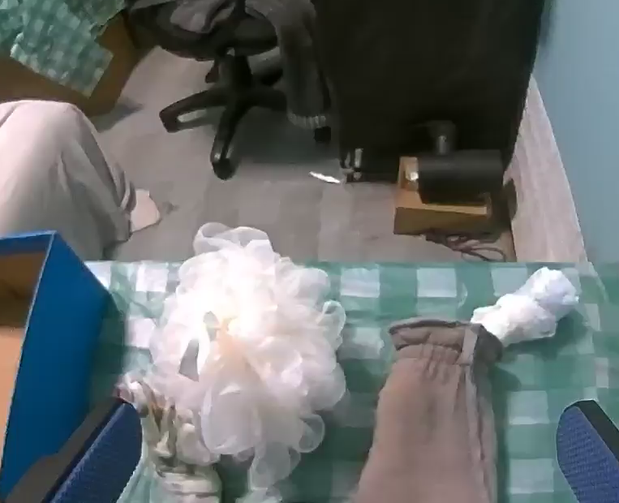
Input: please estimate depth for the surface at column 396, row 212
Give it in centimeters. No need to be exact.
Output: 126 centimeters.
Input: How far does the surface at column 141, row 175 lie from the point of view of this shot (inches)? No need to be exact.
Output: 62 inches.
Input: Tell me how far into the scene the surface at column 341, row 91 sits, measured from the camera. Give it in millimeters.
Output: 1132 millimeters.
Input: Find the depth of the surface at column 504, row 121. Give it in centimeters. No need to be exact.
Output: 113 centimeters.
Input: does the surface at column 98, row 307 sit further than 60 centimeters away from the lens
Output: No.
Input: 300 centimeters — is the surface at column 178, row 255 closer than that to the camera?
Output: Yes.
